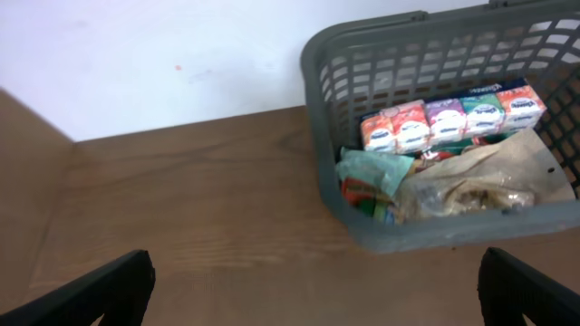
Question: How far should the end effector advance along its axis to be level with the pale teal wipes packet (inches)? Digits only.
Answer: 14.8

Question: To grab the pale teal wipes packet, do I steer left or right?
Answer: right

